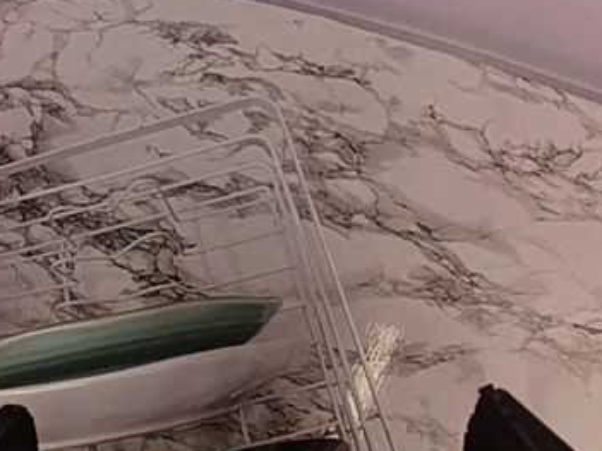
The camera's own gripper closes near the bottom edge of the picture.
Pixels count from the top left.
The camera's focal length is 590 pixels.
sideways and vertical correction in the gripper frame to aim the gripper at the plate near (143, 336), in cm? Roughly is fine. 4 centimeters to the left; 9 centimeters down
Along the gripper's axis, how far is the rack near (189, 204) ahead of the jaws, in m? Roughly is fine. About 0.36 meters
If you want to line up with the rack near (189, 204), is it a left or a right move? Left
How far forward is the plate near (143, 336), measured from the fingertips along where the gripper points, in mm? About 113 millimeters
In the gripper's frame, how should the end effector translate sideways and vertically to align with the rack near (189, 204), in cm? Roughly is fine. 4 centimeters to the left; 18 centimeters down
